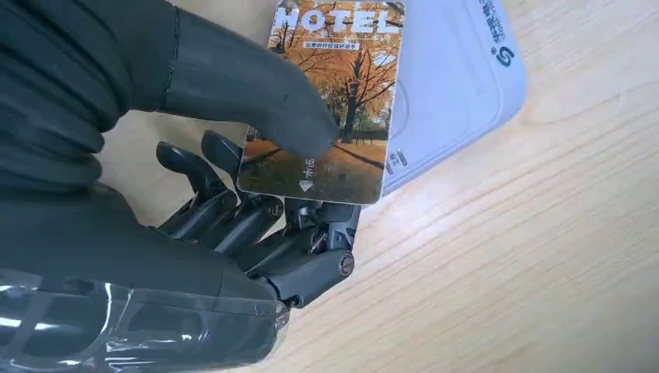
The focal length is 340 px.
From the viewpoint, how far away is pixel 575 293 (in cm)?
25.4

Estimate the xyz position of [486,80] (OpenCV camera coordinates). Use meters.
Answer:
(0.079, -0.055, 0.168)

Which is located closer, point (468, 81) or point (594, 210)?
point (468, 81)

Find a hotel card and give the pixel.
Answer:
[330, 101]

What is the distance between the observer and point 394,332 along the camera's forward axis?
9.38 inches

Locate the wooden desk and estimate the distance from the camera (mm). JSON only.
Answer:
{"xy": [505, 271], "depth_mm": 238}

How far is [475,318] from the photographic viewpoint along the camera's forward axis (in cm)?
24.7

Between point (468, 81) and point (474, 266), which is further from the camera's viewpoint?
point (474, 266)

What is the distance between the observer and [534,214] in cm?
22.6

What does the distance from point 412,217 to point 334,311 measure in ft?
0.268

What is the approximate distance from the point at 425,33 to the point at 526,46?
0.067 metres

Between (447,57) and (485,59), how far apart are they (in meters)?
0.020

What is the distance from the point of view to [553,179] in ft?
0.720

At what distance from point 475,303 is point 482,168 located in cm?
10.2

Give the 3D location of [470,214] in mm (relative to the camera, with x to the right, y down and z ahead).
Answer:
(91, 17, 218)

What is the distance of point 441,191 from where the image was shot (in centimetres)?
21.0

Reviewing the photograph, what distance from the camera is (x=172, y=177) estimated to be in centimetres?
19.6

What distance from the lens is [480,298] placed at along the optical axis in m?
0.242
